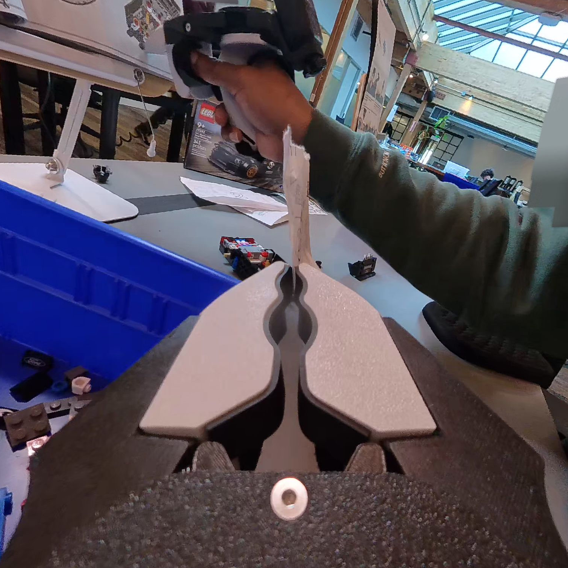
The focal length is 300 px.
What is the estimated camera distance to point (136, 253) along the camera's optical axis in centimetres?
17.0

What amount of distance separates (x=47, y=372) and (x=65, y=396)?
0.071ft

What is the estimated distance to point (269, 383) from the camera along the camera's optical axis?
0.073 m

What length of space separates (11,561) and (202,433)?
0.101ft

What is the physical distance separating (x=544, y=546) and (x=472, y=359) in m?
0.400

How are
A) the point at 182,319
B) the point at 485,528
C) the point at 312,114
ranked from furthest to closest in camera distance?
the point at 312,114 → the point at 182,319 → the point at 485,528

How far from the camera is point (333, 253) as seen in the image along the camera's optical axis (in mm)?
547

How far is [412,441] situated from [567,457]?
1.217ft

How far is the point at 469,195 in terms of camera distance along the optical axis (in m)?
0.285

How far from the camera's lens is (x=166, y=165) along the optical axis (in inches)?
25.33

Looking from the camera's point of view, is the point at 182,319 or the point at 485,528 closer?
the point at 485,528

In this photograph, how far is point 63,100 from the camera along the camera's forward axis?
2.267m

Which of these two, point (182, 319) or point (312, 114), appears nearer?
point (182, 319)

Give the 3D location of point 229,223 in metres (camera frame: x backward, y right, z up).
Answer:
(-0.496, -0.086, 0.097)

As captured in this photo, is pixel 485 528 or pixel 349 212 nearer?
pixel 485 528

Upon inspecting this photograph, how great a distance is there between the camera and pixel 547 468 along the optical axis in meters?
0.268

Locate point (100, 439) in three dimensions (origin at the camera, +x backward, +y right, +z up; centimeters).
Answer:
(-6.1, -3.6, -3.1)

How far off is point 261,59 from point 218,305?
0.281 m

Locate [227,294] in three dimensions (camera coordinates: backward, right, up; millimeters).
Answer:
(-105, -19, -4)

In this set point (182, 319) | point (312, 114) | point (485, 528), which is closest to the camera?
point (485, 528)

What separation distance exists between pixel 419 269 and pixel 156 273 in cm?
24.4

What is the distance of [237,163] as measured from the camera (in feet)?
2.257

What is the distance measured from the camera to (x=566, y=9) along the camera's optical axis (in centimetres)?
358.4
